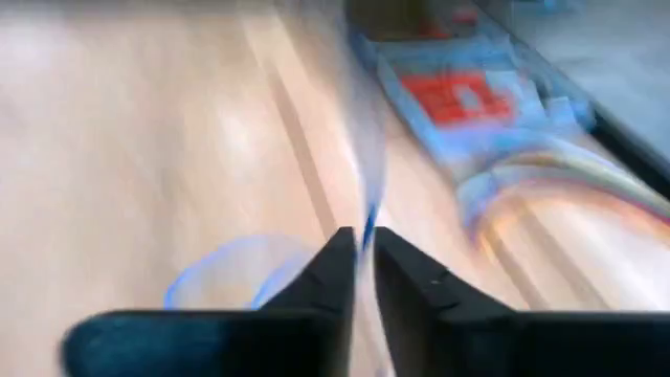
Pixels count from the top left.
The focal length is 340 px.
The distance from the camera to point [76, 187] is 244 millimeters.
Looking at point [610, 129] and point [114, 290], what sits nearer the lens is point [114, 290].
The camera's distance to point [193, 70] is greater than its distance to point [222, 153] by 71 millimeters.
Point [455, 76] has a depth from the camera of 370 millimeters.
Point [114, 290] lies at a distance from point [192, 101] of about 188 millimeters.
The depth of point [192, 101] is 322 millimeters.
